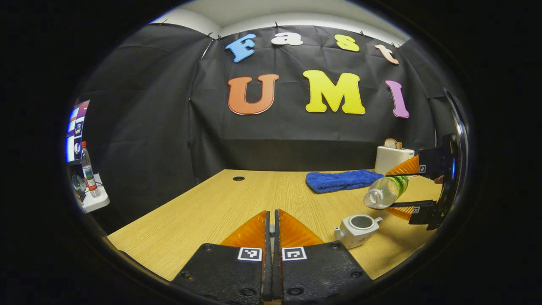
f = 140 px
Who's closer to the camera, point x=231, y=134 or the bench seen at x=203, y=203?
Going with the bench seen at x=203, y=203.

